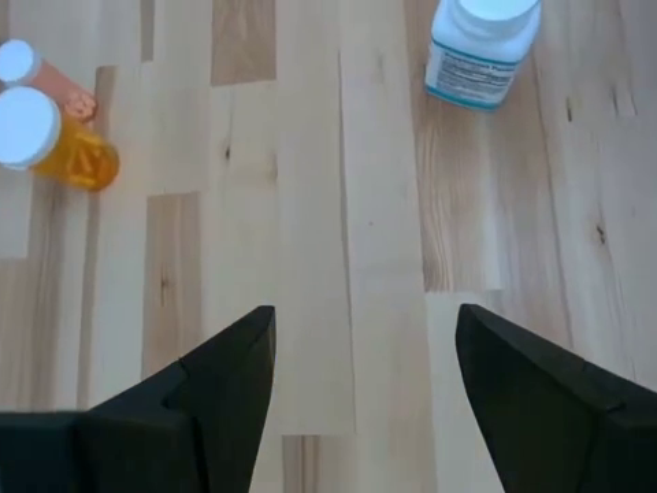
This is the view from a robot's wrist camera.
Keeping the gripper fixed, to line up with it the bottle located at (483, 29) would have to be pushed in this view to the left.
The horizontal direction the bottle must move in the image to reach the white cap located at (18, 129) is left.
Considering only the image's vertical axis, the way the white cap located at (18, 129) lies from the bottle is down.
